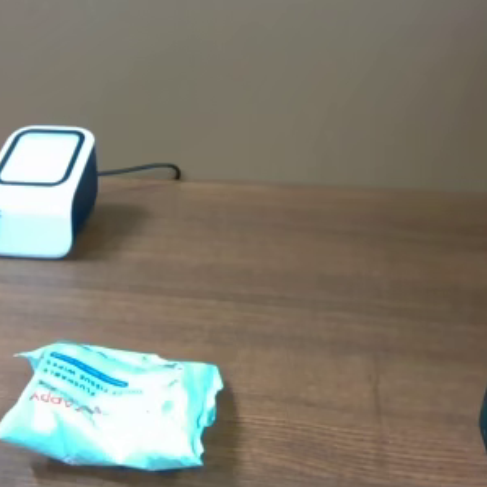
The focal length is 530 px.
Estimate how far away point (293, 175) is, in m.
0.628
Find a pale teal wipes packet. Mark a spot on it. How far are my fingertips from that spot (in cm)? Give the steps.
Where the fingertips would meet: at (227, 390), depth: about 9.5 cm
Pale teal wipes packet: at (114, 408), depth: about 28.7 cm
Forward = object depth - fingertip depth = 28.7 - 9.5 = 19.2 cm
Right of the fingertips: about -6.2 cm
Down from the fingertips: about 8.0 cm
Straight-line distance = sqrt(forward^2 + right^2 + down^2) = sqrt(19.2^2 + (-6.2)^2 + 8.0^2) = 21.7 cm
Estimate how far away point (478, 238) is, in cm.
51.7
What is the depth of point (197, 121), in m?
0.611
